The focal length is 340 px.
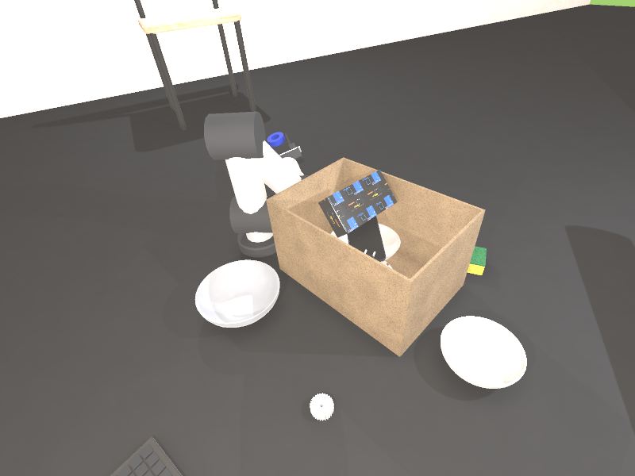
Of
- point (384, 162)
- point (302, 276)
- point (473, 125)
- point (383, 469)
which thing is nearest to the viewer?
point (383, 469)

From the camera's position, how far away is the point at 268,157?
80.9 centimetres

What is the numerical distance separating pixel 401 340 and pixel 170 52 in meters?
2.540

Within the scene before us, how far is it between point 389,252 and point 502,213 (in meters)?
0.455

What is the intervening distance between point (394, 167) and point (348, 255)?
0.748 metres

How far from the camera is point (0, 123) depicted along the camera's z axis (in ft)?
6.741

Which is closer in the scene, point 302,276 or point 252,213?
point 302,276

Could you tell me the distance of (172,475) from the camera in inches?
21.18

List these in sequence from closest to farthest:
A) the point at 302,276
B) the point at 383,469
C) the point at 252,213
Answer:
the point at 383,469 → the point at 302,276 → the point at 252,213

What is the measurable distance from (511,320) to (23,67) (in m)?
2.845

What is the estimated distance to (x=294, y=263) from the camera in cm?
81.9

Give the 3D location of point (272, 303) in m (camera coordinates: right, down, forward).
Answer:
(-0.098, 0.143, 0.740)

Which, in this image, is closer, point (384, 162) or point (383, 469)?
point (383, 469)

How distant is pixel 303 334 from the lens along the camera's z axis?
739 millimetres

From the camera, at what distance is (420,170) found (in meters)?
1.244

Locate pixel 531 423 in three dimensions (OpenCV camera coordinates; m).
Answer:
(0.361, 0.313, 0.571)

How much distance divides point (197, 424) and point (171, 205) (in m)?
0.788

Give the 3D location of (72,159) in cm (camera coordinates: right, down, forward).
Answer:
(-112.6, -36.0, 155.4)

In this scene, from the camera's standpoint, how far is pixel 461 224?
0.725 meters

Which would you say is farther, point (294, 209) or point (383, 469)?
point (294, 209)

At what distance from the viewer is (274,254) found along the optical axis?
0.949m

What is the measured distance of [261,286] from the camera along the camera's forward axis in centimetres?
84.2

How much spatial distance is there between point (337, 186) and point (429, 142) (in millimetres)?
702
